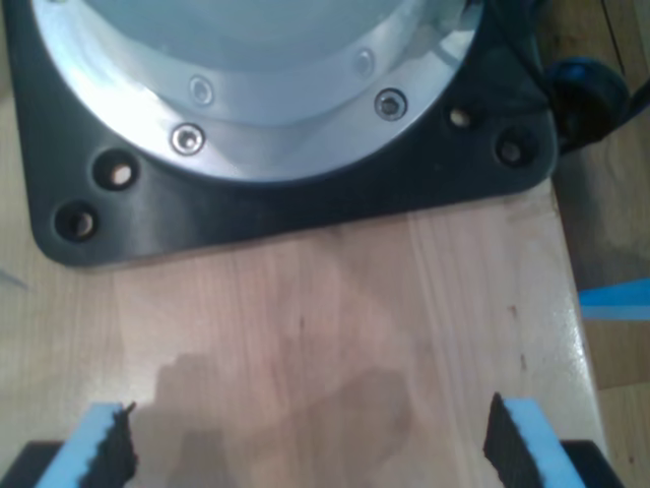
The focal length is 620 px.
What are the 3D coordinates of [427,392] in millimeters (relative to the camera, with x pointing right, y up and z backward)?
(28, -40, -172)

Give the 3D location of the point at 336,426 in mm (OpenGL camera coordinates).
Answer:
(3, -49, -170)

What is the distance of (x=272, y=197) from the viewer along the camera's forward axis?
15.9 cm

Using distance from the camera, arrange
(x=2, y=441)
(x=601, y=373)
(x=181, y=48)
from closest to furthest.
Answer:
(x=181, y=48) < (x=2, y=441) < (x=601, y=373)

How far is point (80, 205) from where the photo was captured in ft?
0.558

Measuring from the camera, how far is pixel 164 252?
16.9 centimetres

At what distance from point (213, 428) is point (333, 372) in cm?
3.6

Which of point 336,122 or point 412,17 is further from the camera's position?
point 336,122

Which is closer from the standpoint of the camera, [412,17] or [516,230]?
[412,17]

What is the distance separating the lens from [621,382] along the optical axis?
93.9 centimetres

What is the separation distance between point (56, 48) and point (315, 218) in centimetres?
8.0

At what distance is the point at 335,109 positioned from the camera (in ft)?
0.425

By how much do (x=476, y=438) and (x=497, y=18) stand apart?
0.111m

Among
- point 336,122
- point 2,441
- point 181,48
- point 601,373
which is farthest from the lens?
point 601,373

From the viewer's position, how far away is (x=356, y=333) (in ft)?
0.566

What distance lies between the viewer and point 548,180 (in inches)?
6.96

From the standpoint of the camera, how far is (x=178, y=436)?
0.170 meters

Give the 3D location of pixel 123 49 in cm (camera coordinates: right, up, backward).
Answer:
(-3.4, 3.3, -10.4)

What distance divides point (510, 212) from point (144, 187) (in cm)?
10.2

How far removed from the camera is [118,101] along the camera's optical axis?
15.9 centimetres

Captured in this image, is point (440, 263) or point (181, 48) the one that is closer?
point (181, 48)

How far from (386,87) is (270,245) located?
60 millimetres
